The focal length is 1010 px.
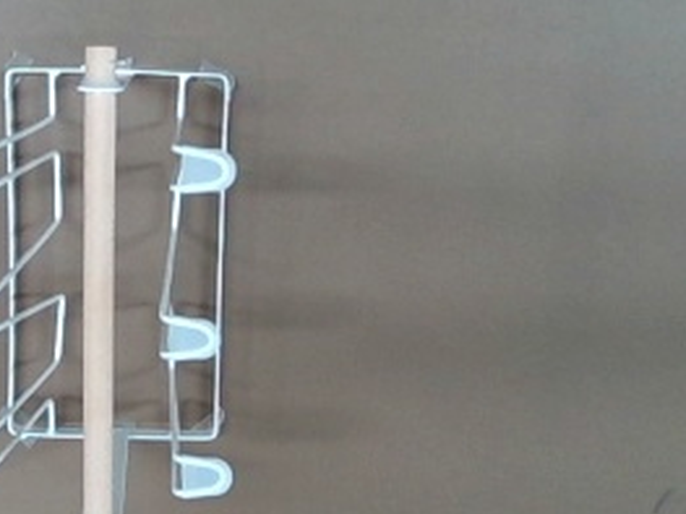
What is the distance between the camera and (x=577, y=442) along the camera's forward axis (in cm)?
68.9

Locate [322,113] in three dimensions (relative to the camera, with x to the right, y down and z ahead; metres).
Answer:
(-0.014, -0.087, 0.618)

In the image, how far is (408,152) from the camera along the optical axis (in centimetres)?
63.2

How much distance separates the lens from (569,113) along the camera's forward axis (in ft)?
2.11

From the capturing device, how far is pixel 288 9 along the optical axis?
1.977ft

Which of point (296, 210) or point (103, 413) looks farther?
point (296, 210)

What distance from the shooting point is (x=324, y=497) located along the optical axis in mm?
669

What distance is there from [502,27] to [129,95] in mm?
227

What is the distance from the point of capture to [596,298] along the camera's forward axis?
671 millimetres

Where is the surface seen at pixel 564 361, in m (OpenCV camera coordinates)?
(0.138, 0.066, 0.676)

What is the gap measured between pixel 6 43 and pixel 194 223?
15.6cm

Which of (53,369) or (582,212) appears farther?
(582,212)

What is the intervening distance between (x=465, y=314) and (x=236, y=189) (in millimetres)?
166

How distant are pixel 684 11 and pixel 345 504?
0.37 meters

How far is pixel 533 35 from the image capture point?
24.83 inches

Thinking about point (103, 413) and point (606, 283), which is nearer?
point (103, 413)

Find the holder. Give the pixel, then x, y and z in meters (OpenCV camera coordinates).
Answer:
(92,283), at (-0.111, 0.011, 0.437)

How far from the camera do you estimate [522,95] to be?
0.64 m
